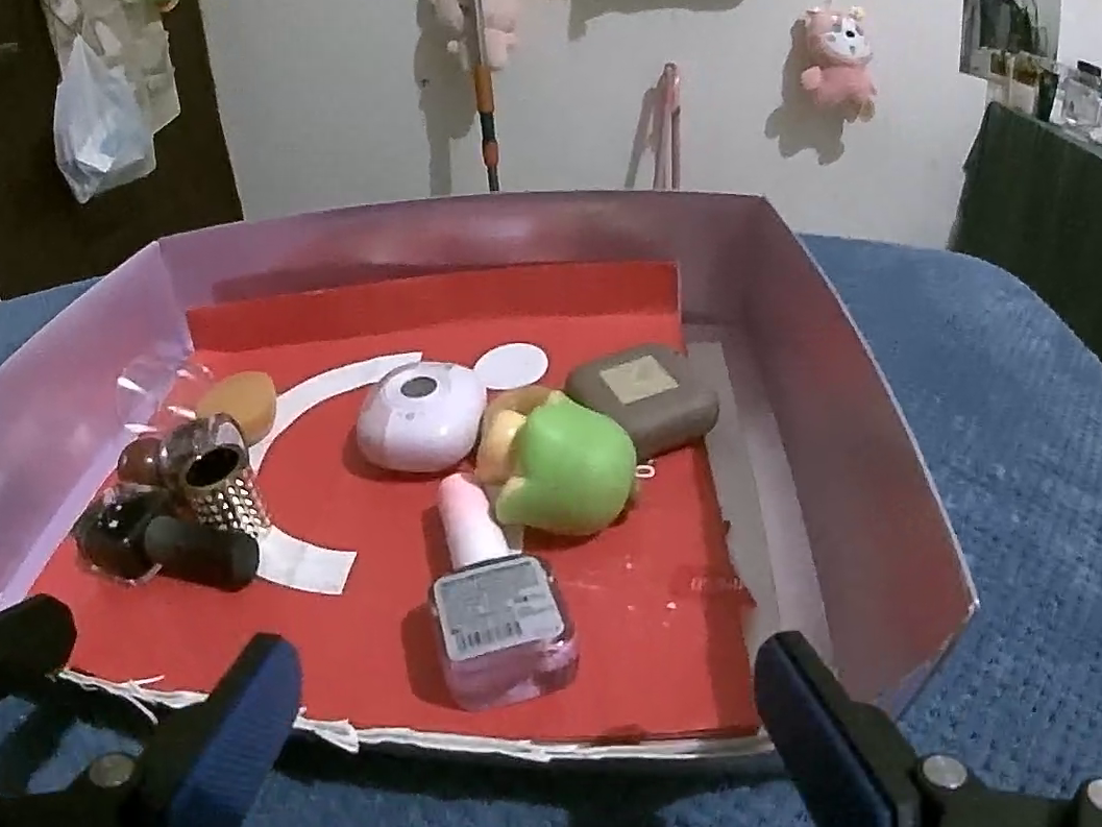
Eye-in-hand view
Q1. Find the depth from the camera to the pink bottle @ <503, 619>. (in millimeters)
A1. The camera is separated from the pink bottle @ <503, 619> by 154 millimeters.

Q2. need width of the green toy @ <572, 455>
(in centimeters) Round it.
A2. Width-wise, the green toy @ <572, 455> comes in at 4 centimeters.

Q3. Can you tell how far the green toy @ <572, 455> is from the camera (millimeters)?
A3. The green toy @ <572, 455> sits 181 millimeters from the camera.

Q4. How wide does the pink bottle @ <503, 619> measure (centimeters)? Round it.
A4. The real-world width of the pink bottle @ <503, 619> is close to 3 centimeters.

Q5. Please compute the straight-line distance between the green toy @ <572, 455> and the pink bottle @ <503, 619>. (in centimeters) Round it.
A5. The direct distance between the green toy @ <572, 455> and the pink bottle @ <503, 619> works out to 5 centimeters.

